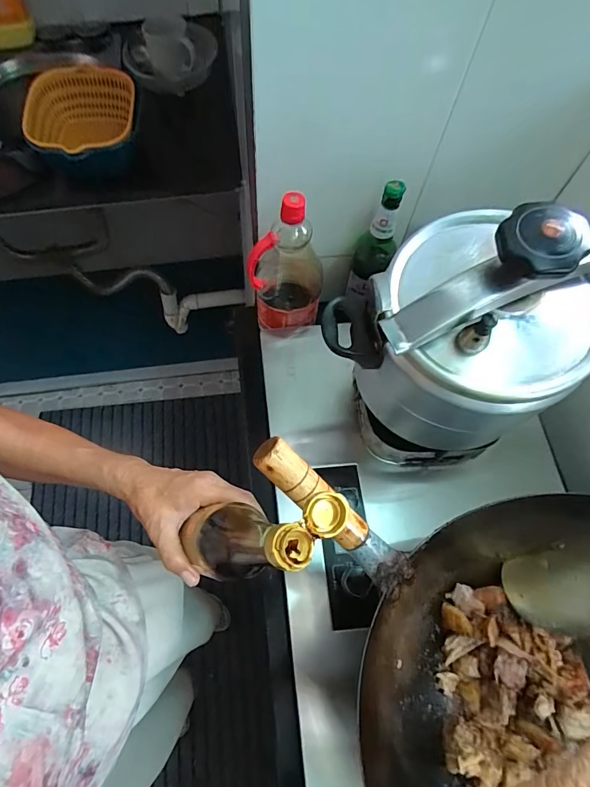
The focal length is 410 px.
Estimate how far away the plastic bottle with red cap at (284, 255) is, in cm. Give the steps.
Opposite edges: (282, 195), (313, 324)
Physical size: about 21.2 cm
Size in pixels = sqrt((313 - 282)^2 + (324 - 195)^2) = 133 px
Distance = focal length * physical size / size in pixels = 410 * 21.2 / 133 = 65.4 cm
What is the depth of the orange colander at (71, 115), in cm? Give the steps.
Opposite edges: (22, 110), (134, 110)
Physical size: about 20.9 cm
Size in pixels = 134 - 22 = 112 px
Distance = focal length * physical size / size in pixels = 410 * 20.9 / 112 = 76.5 cm
